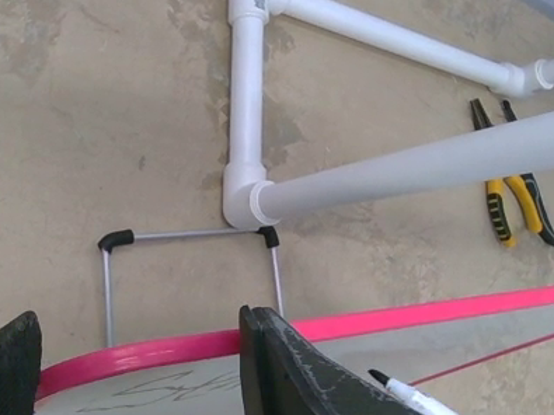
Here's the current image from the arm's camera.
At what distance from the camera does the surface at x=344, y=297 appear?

approx. 54.8 cm

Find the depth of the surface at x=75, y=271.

approx. 40.2 cm

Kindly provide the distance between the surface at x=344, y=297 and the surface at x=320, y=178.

approx. 18.4 cm

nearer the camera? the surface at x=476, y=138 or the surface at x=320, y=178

the surface at x=476, y=138

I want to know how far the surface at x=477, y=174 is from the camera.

approx. 31.2 cm

